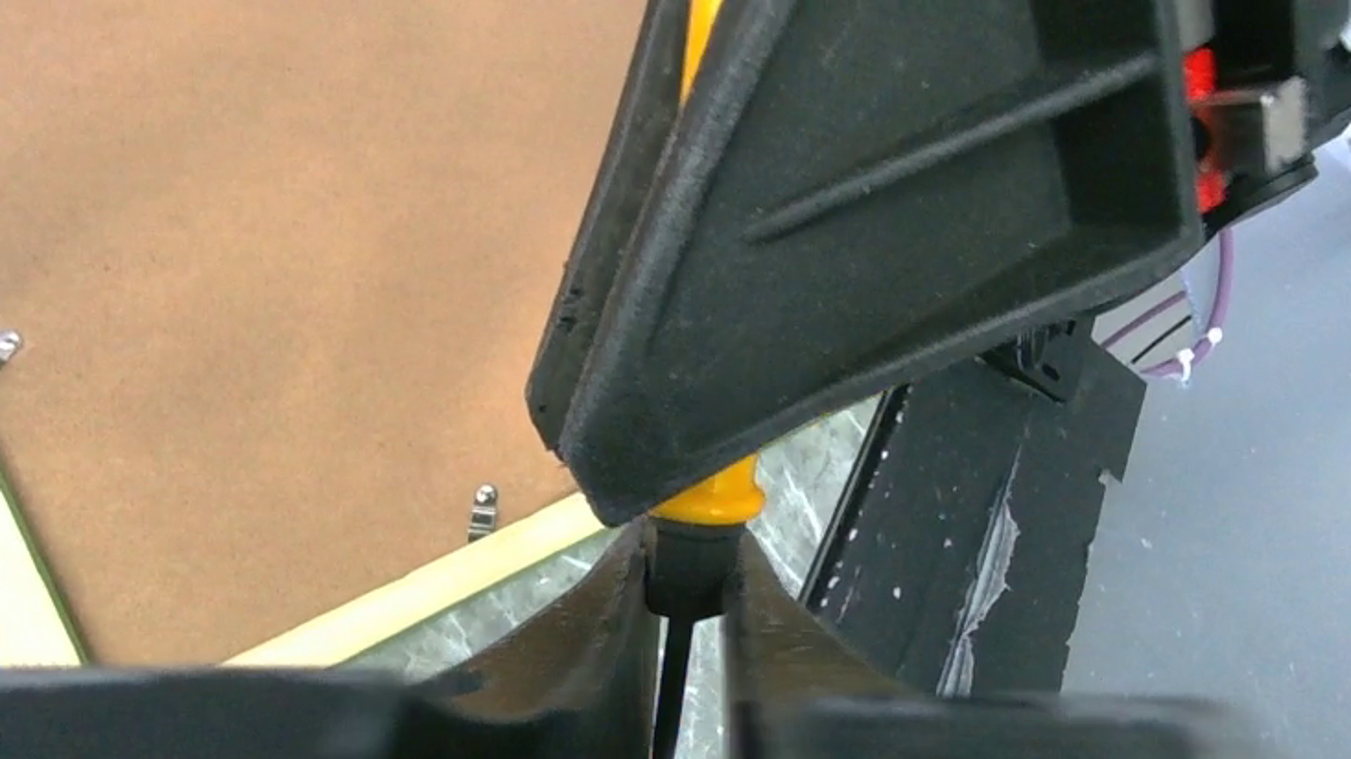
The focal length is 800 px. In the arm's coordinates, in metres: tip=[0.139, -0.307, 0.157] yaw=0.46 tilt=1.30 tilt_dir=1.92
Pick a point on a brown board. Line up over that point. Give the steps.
Brown board: pixel (273, 183)
Where the gripper would land: (697, 540)
Offset right in the picture ≈ -0.115 m
Offset up in the picture ≈ 0.146 m
Picture right, in the arm's axes = (cos(yaw), sin(yaw)) = (cos(0.46), sin(0.46)) = (0.896, 0.444)
Picture up, in the arm's axes = (-sin(yaw), cos(yaw)) = (-0.444, 0.896)
Move = offset right × picture right + offset up × picture up = -0.115 × (0.896, 0.444) + 0.146 × (-0.444, 0.896) = (-0.168, 0.080) m
Goal = tip + move = (0.139, -0.307) + (-0.168, 0.080) = (-0.029, -0.227) m
Length of the move = √((-0.168)² + 0.080²) = 0.186 m
Lined up to begin with (within 0.02 m)? 0.186 ≥ 0.02, so no
